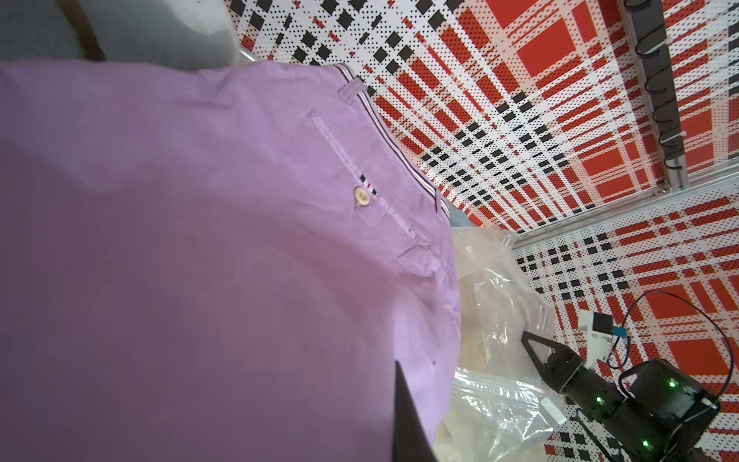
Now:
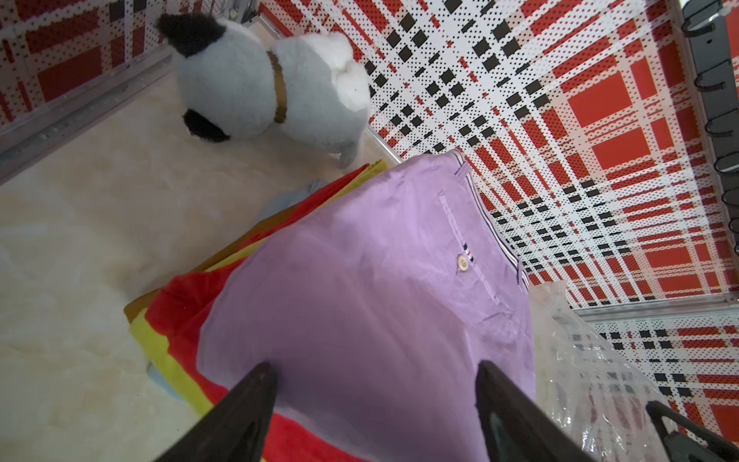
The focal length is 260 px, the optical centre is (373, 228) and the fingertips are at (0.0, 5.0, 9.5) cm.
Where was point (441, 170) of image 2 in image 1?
[309, 83]
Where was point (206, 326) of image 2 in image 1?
out of view
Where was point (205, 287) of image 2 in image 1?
out of view
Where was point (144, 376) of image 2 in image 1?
out of view
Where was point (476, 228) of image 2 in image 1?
[376, 156]
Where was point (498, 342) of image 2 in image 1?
[416, 276]
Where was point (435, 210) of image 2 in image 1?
[307, 134]
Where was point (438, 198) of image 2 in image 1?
[309, 118]
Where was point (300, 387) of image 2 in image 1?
out of view
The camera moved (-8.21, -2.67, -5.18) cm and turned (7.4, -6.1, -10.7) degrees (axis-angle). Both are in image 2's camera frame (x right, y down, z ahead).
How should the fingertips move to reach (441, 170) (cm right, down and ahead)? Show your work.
In image 1: (309, 83)
Lens distortion: small
Corrected for the turn = (309, 83) rotated by (-7.4, 6.1, 10.7) degrees = (363, 120)
Shift in x = 363 - 441 = -78 px
Pixels from centre = 363 - 373 = -10 px
Depth = (focal length * move right - pixels from centre * move ahead) / shift = (260 * (-8.21) - (-10) * (-5.18)) / (-78) = (-2134.6 - 51.8) / (-78) = -2186.4 / (-78) = 28.0 cm
Right of the camera ~ 7.3 cm
Down from the camera ~ -5.8 cm
Offset = (right, down, depth) - fingertips = (7.3, -5.8, 28.0) - (0.0, 5.0, 9.5) = (7.3, -10.8, 18.5) cm
If I closed now, would that point be between the fingertips? no
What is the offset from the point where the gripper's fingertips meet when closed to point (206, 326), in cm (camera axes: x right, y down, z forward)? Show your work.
In image 1: out of view, so can't triangulate
Depth by eye ~ 10.0 cm
Right of the camera ~ -6.4 cm
Down from the camera ~ 3.5 cm
Offset = (right, down, depth) - fingertips = (-6.4, 3.5, 10.0) - (0.0, 5.0, 9.5) = (-6.4, -1.5, 0.5) cm
If I closed now, would that point be between the fingertips? no
